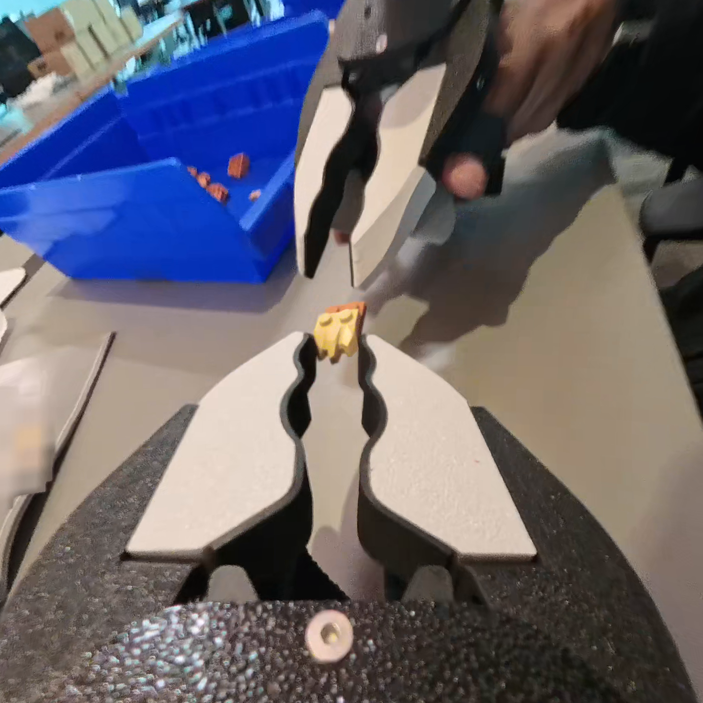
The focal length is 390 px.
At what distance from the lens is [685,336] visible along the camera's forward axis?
22.9 cm

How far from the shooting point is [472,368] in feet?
0.646

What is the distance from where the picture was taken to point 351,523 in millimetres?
165

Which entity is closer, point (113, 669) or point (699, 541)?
point (113, 669)

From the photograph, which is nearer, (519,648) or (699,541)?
(519,648)

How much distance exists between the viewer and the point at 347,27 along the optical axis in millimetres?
195

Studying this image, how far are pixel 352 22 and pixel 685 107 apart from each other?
20.5 centimetres

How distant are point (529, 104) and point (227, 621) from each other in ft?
0.840

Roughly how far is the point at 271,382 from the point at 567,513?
0.231 feet

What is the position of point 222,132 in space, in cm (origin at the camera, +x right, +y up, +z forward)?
(-14.0, 23.3, 42.3)

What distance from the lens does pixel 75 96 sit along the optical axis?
5.955 feet

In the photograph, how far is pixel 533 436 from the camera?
167mm

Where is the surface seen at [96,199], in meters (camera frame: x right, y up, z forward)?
(-0.176, 0.103, 0.263)

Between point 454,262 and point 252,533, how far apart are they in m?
0.221

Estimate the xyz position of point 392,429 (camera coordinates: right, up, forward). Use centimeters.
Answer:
(0.9, -1.8, 8.6)

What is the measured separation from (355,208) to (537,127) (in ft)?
0.375

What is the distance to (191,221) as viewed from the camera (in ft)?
0.826

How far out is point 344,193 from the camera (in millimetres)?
219

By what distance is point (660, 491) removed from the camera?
0.142 meters

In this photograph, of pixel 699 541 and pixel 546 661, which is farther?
pixel 699 541

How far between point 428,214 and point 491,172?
3.2cm
